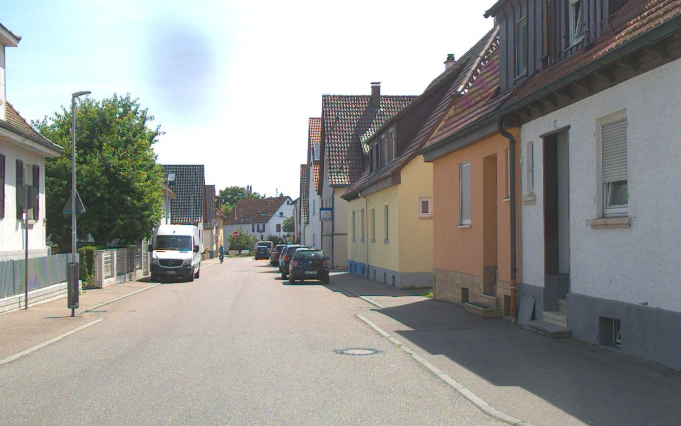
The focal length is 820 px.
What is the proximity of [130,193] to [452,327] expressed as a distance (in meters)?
26.6

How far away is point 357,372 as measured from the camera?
32.7ft

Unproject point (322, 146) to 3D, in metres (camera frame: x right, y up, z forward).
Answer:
(-1.26, 4.50, 57.88)

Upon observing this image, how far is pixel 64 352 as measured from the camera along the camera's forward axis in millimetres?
12192

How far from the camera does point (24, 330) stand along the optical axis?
15.2 metres

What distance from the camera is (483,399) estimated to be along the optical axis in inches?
320

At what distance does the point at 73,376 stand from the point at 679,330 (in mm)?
7173

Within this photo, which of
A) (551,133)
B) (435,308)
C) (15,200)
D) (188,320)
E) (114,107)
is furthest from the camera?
(114,107)

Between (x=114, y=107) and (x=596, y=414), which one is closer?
(x=596, y=414)

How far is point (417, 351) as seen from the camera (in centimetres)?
1182

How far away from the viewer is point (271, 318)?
1726 cm

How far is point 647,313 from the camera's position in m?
10.3

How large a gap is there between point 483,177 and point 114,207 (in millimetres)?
22797

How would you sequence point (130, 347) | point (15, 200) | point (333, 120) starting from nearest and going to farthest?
point (130, 347) → point (15, 200) → point (333, 120)

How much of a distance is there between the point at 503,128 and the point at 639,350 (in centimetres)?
586

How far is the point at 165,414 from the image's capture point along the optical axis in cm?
733

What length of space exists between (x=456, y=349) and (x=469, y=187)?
7717 millimetres

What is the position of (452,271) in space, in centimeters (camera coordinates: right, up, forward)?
(279, -141, 2043)

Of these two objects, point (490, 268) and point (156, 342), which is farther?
point (490, 268)

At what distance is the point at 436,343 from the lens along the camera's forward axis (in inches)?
495

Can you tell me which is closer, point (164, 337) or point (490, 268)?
point (164, 337)

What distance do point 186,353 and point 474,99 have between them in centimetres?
1043

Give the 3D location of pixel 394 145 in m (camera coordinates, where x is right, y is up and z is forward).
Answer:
(2.18, 2.60, 33.18)
